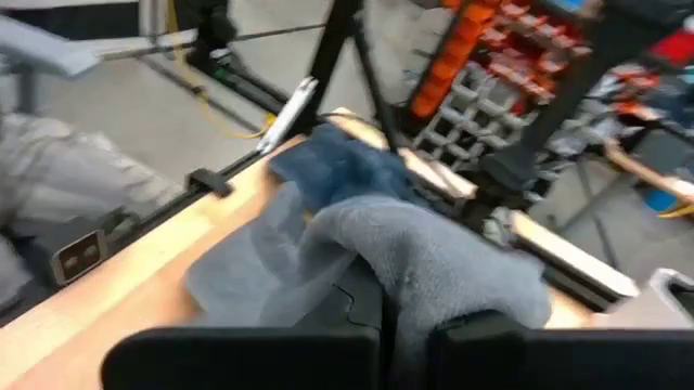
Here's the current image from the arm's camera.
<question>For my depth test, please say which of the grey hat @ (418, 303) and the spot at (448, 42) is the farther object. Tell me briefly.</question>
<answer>The spot at (448, 42).</answer>
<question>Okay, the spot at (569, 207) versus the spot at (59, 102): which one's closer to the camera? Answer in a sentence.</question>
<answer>The spot at (59, 102) is closer.</answer>
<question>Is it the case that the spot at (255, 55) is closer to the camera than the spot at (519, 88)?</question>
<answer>no</answer>
